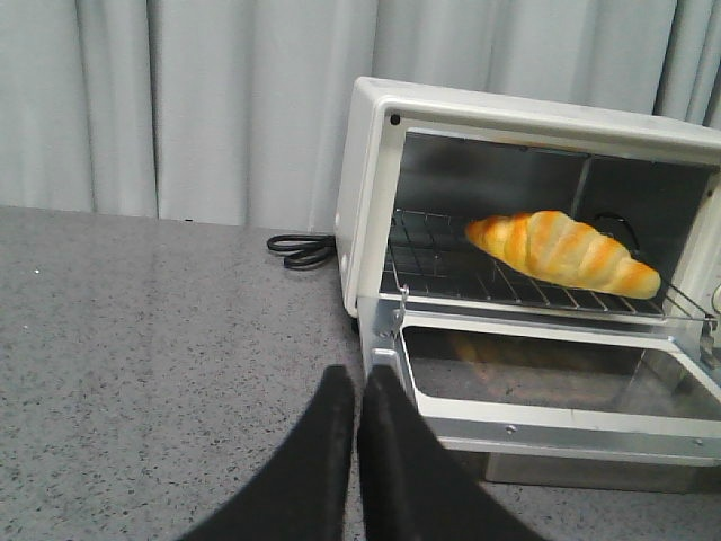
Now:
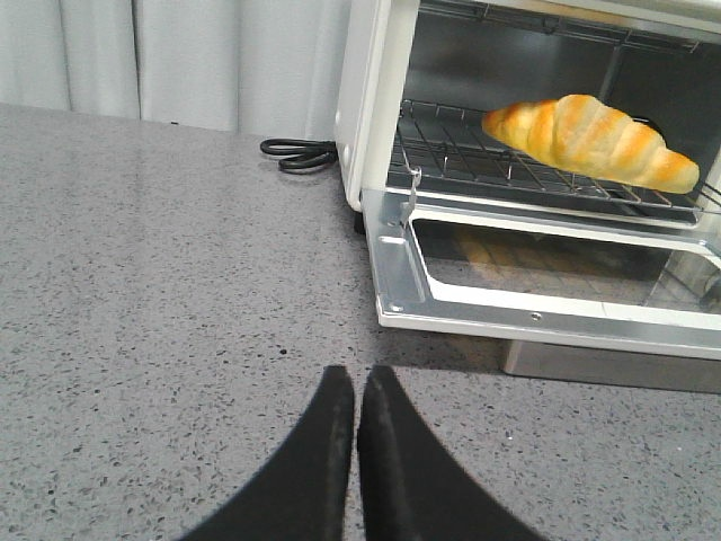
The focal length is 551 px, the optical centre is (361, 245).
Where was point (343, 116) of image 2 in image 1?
[341, 221]
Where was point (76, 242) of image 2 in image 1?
[103, 357]
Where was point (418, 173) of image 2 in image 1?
[406, 290]
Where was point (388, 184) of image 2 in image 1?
[381, 290]
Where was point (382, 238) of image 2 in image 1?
[375, 350]
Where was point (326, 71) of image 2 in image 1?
[326, 171]
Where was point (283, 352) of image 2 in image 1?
hidden
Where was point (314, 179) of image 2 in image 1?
[316, 275]
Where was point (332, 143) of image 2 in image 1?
[333, 238]
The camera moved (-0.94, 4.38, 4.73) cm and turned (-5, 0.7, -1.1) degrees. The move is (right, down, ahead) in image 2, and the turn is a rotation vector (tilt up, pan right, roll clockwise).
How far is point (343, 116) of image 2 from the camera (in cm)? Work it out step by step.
Match in image 1: (341, 221)
Lens distortion: small
Corrected for the turn = (341, 221) rotated by (5, -0.7, 1.1) degrees = (335, 172)
Parallax in y = 172 - 116 = 56 px
Pixels from centre = 172 - 245 = -73 px
Depth = (focal length * move down - pixels from centre * move ahead) / parallax = (551 * 4.38 - (-73) * 4.73) / 56 = (2413.38 - (-345.29)) / 56 = 2758.67 / 56 = 49.3 cm
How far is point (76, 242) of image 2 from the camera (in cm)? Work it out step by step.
Match in image 1: (103, 357)
Lens distortion: small
Corrected for the turn = (103, 357) rotated by (5, -0.7, 1.1) degrees = (97, 303)
Parallax in y = 303 - 242 = 61 px
Pixels from centre = 303 - 245 = 58 px
Depth = (focal length * move down - pixels from centre * move ahead) / parallax = (551 * 4.38 - 58 * 4.73) / 61 = (2413.38 - 274.34) / 61 = 2139.04 / 61 = 35.1 cm
